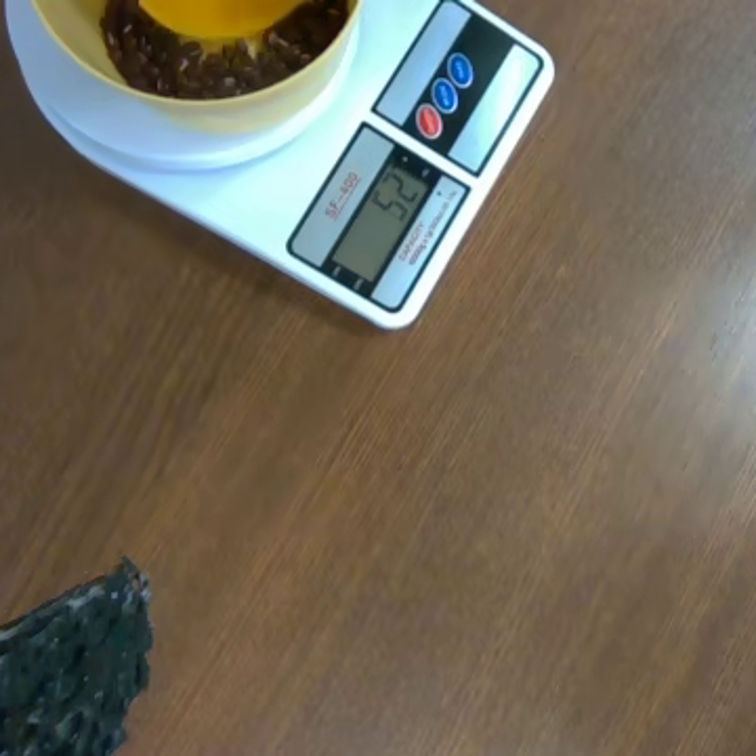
Input: Give me the fingertip distance to the scale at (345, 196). (in centimetres)
Output: roughly 23.8 cm
Input: How far ahead of the fingertips is the bowl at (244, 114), measured along the gripper's pointing direction? (in centimetres)
Output: roughly 19.3 cm
Input: In the gripper frame, how far must I translate up or down so I'm aligned with the bowl? (in centimetres)
Output: up 5.0 cm
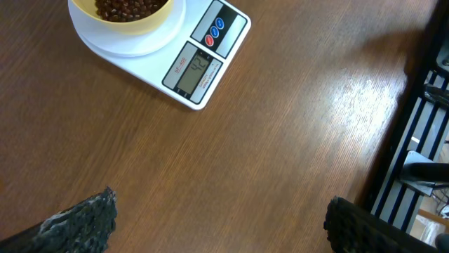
Input: Give me the fingertip distance to the scale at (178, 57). (in centimetres)
Output: roughly 24.4 cm
Input: How far ahead of the fingertips is the bowl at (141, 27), measured along the gripper's pointing direction? (in centimetres)
Output: roughly 20.3 cm
Input: In the gripper frame, how far must I translate up or down so I'm aligned with the bowl? (in centimetres)
Output: up 6.1 cm
